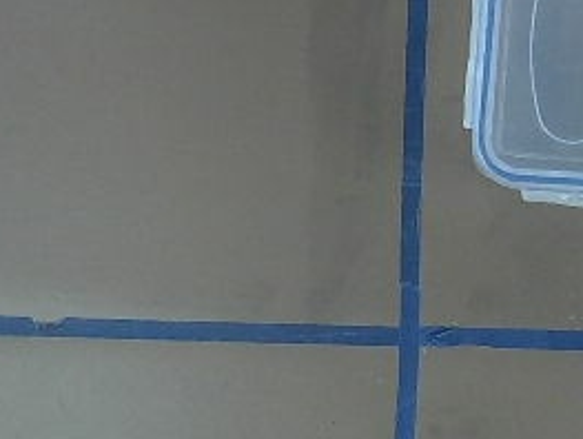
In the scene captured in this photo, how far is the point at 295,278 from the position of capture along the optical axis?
1.709ft

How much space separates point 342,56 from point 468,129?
0.073 metres

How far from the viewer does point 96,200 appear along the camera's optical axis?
20.68 inches

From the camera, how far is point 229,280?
0.522 metres

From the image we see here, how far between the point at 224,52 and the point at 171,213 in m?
0.085

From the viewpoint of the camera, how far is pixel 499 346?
20.32 inches

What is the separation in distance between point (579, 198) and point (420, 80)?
0.104 m

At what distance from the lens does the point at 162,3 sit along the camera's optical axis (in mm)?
527

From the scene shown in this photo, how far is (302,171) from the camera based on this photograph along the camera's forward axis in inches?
20.55

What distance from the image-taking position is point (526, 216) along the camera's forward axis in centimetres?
51.7

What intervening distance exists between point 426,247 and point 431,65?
9.1cm

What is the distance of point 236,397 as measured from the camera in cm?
52.1

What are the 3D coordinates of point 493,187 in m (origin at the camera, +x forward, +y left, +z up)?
(0.518, -0.102, 0.016)

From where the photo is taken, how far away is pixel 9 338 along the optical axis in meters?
0.525

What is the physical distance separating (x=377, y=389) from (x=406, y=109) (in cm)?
14.2

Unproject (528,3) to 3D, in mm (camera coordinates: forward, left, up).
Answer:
(442, -101, 92)

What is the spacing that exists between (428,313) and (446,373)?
1.25 inches

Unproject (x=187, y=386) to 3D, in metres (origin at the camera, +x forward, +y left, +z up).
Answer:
(0.521, 0.053, -0.085)
